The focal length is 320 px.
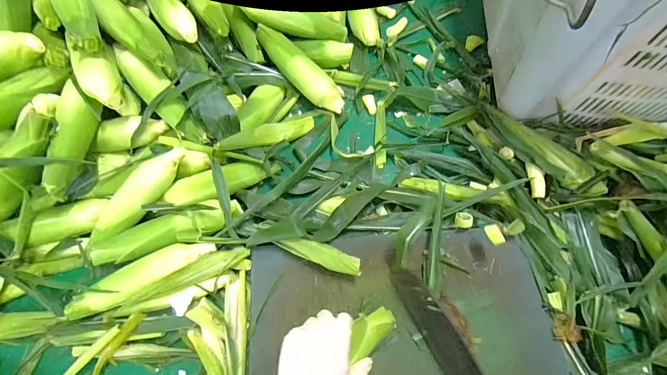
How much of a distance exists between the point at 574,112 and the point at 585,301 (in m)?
0.314

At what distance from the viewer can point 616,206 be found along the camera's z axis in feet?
1.654

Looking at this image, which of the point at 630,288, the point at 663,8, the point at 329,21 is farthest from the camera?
the point at 329,21

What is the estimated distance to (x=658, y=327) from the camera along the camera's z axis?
453mm

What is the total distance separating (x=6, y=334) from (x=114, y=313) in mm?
160

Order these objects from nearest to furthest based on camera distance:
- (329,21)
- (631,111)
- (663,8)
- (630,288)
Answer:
(663,8), (630,288), (631,111), (329,21)

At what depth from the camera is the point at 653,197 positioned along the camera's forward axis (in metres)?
0.484

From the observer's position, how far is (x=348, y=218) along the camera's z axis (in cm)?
51.2

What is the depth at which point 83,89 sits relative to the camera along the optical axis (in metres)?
0.507

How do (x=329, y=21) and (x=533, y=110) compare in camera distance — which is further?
(x=329, y=21)

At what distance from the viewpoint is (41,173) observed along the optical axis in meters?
0.503

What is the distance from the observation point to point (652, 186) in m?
0.481

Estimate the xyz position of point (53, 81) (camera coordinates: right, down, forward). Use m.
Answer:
(-0.460, -0.174, 0.530)

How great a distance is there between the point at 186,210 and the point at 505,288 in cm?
49.9

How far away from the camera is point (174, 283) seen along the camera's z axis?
487mm

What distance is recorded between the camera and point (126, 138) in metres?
0.569

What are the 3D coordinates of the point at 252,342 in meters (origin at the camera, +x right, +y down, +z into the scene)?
(-0.115, 0.220, 0.460)

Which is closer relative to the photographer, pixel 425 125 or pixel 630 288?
pixel 630 288

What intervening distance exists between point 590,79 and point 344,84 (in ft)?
1.369

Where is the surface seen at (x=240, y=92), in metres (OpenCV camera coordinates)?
(-0.183, -0.187, 0.635)

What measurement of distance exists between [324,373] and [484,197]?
1.177 ft

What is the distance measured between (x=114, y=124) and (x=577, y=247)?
803mm

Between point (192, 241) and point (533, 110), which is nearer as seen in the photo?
point (192, 241)
